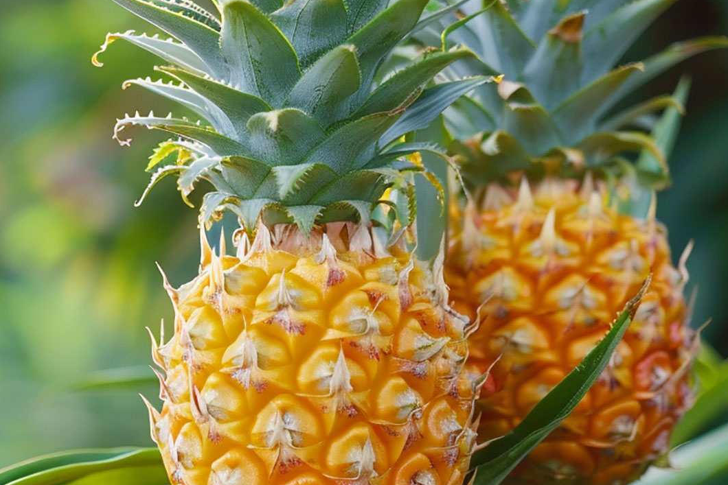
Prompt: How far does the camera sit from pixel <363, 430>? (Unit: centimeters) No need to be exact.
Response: 36 centimeters

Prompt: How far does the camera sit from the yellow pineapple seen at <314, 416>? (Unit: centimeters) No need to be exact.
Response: 36 centimeters

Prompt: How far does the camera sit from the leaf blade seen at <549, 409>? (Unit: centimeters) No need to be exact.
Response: 37 centimeters

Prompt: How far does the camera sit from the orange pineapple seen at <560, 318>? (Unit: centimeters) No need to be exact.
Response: 42 centimeters

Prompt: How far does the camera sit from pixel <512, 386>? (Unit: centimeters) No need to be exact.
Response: 42 centimeters

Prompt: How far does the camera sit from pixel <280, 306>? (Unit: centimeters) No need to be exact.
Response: 37 centimeters

